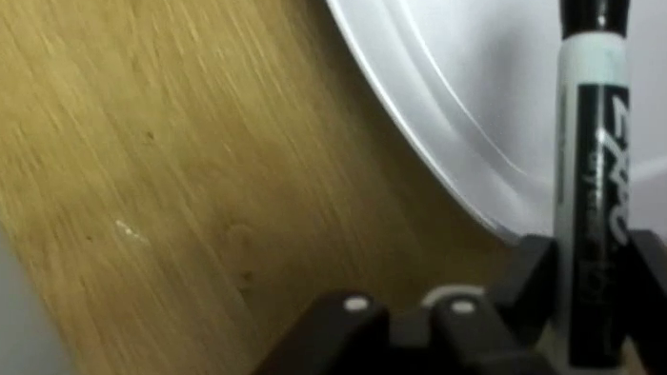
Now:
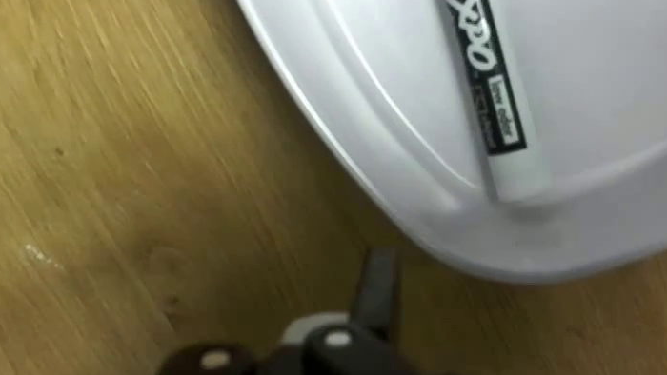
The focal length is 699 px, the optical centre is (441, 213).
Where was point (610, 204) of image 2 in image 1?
[659, 193]
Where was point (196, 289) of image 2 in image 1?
[267, 266]
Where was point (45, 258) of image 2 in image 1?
[132, 233]
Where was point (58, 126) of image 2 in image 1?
[150, 111]
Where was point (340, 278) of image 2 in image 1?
[400, 259]
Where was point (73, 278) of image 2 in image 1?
[157, 252]
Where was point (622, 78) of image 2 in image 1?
out of view
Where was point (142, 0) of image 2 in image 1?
out of view
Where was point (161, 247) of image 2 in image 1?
[237, 226]
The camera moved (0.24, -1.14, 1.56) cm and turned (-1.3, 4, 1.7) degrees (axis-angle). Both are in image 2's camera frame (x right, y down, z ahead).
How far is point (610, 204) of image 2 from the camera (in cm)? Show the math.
Match in image 1: (659, 193)
Lens distortion: small
Without the rotation = (659, 193) rotated by (1.3, -4, -1.7) degrees = (606, 172)
Shift in y = 172 − 204 = -32 px
Pixels from centre = 172 − 213 = -41 px
Depth = (focal length × move down − pixels from centre × move ahead) / shift = (699 × (-1.14) − (-41) × 1.56) / (-32) = (-796.86 − (-63.96)) / (-32) = -732.9 / (-32) = 22.9 cm
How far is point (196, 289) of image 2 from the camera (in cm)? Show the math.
Match in image 1: (267, 266)
Lens distortion: small
Without the rotation = (267, 266) rotated by (1.3, -4, -1.7) degrees = (216, 257)
Shift in y = 257 − 289 = -32 px
Pixels from centre = 257 − 213 = 44 px
Depth = (focal length × move down − pixels from centre × move ahead) / shift = (699 × (-1.14) − 44 × 1.56) / (-32) = (-796.86 − 68.64) / (-32) = -865.5 / (-32) = 27.0 cm
